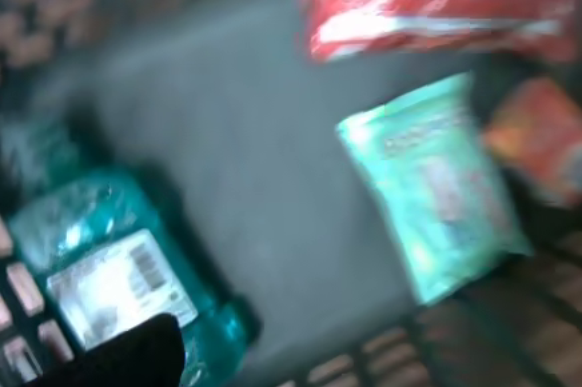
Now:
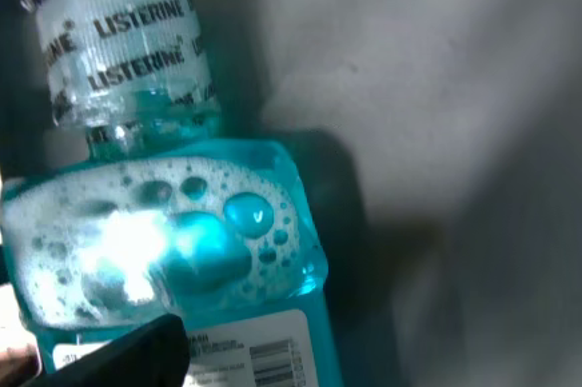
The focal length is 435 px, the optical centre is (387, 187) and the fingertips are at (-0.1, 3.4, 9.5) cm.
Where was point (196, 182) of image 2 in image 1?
[83, 188]
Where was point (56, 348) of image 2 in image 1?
[47, 283]
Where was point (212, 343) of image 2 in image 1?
[110, 254]
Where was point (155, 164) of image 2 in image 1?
[68, 191]
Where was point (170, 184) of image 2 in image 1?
[76, 196]
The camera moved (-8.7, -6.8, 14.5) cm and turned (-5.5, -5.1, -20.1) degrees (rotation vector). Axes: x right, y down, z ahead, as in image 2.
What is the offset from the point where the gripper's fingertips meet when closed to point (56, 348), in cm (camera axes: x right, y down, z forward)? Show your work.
Match in image 1: (47, 283)
Lens distortion: small
With the camera's turn undone = (47, 283) rotated by (5.5, 5.1, 20.1) degrees = (102, 129)
Parallax in y = 129 - 348 = -219 px
Pixels from centre = 129 - 187 = -58 px
Depth = (focal length * move down - pixels from centre * move ahead) / parallax = (435 * (-6.8) - (-58) * 14.5) / (-219) = (-2958 - (-841)) / (-219) = -2117 / (-219) = 9.7 cm
Right of the camera = (x - centre x) * depth / focal length = (56 - 387) * 9.7 / 435 = -7.4 cm
Down from the camera = (y - centre y) * depth / focal length = (348 - 187) * 9.7 / 435 = 3.6 cm
From the fingertips = (right, down, depth) - fingertips = (-7.4, 3.6, 9.7) - (-0.1, 3.4, 9.5) = (-7.3, 0.2, 0.2) cm
Between the fingers? no
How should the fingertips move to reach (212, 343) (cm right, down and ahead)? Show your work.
Match in image 1: (110, 254)
Lens distortion: small
With the camera's turn undone = (110, 254) rotated by (5.5, 5.1, 20.1) degrees = (162, 123)
Parallax in y = 123 - 343 = -220 px
Pixels from centre = 123 - 187 = -64 px
Depth = (focal length * move down - pixels from centre * move ahead) / parallax = (435 * (-6.8) - (-64) * 14.5) / (-220) = (-2958 - (-928)) / (-220) = -2030 / (-220) = 9.2 cm
Right of the camera = (x - centre x) * depth / focal length = (212 - 387) * 9.2 / 435 = -3.7 cm
Down from the camera = (y - centre y) * depth / focal length = (343 - 187) * 9.2 / 435 = 3.3 cm
From the fingertips = (right, down, depth) - fingertips = (-3.7, 3.3, 9.2) - (-0.1, 3.4, 9.5) = (-3.6, -0.1, -0.3) cm
Between the fingers? maybe
